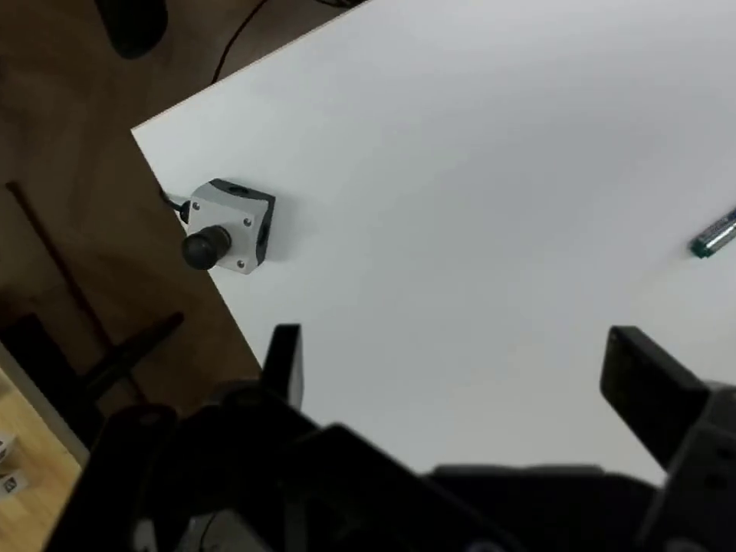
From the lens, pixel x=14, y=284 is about 169.6 cm away.
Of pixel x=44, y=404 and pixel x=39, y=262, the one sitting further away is pixel x=39, y=262.
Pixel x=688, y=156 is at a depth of 51.5 cm.
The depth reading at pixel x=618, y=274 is 57.0 cm.
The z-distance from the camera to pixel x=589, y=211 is 55.2 cm.
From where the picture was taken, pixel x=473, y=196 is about 57.0 cm away.
